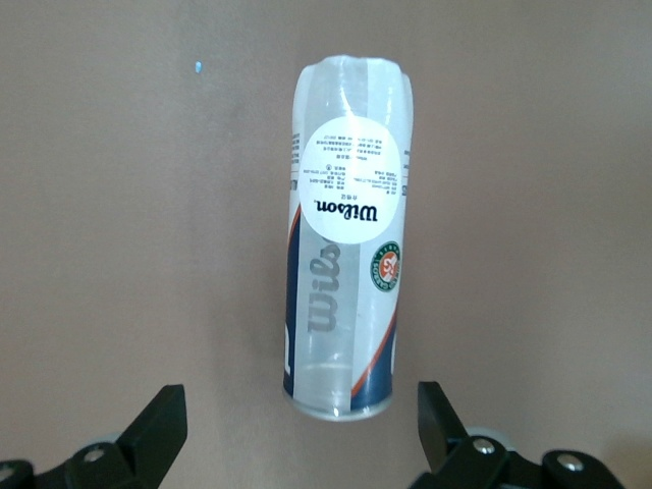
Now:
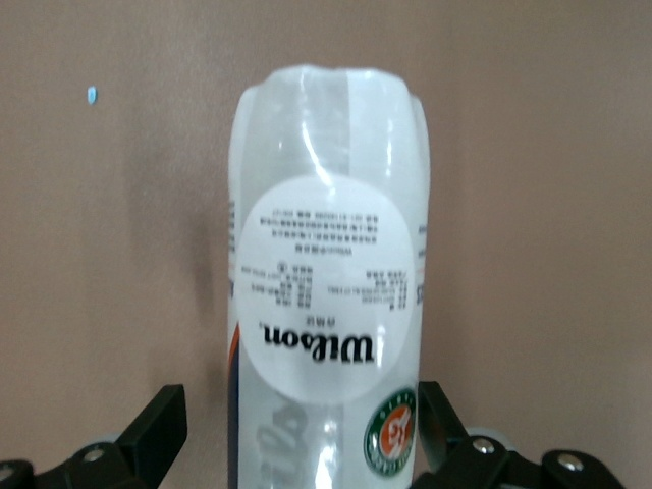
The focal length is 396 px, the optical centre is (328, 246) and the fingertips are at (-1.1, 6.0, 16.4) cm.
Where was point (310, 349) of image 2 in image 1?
[343, 212]
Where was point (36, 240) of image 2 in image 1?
[157, 164]
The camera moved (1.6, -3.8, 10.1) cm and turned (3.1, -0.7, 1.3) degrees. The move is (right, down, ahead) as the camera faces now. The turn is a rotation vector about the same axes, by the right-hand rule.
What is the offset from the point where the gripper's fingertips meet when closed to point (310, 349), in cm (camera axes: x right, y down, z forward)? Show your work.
In image 1: (343, 212)
Lens distortion: small
Without the rotation = (343, 212) rotated by (-3.1, 0.7, -1.3) degrees = (347, 233)
Disparity in y = 233 − 349 = -116 px
Pixels from centre = 233 − 246 = -13 px
Depth = (focal length × move down − pixels from centre × move ahead) ÷ disparity = (396 × (-3.8) − (-13) × 10.1) ÷ (-116) = (-1504.8 − (-131.3)) ÷ (-116) = -1373.5 ÷ (-116) = 11.8 cm
Right of the camera = (x − centre x) × depth ÷ focal length = (310 − 328) × 11.8 ÷ 396 = -0.5 cm
Down from the camera = (y − centre y) × depth ÷ focal length = (349 − 246) × 11.8 ÷ 396 = 3.1 cm
Offset = (right, down, depth) − fingertips = (-0.5, 3.1, 11.8) − (-1.1, 6.0, 16.4) = (0.6, -2.9, -4.6) cm
Between the fingers? no
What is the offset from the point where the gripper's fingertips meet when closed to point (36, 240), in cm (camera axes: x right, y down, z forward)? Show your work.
In image 1: (157, 164)
Lens distortion: small
Without the rotation = (157, 164) rotated by (-3.1, 0.7, -1.3) degrees = (163, 190)
Disparity in x = 163 − 36 = 127 px
Pixels from centre = 163 − 328 = -165 px
Depth = (focal length × move right − pixels from centre × move ahead) ÷ disparity = (396 × 1.6 − (-165) × 10.1) ÷ 127 = (633.6 − (-1666.5)) ÷ 127 = 2300.1 ÷ 127 = 18.1 cm
Right of the camera ≈ -13.6 cm
Down from the camera ≈ -0.2 cm
Offset = (right, down, depth) − fingertips = (-13.6, -0.2, 18.1) − (-1.1, 6.0, 16.4) = (-12.5, -6.2, 1.7) cm
Between the fingers? no
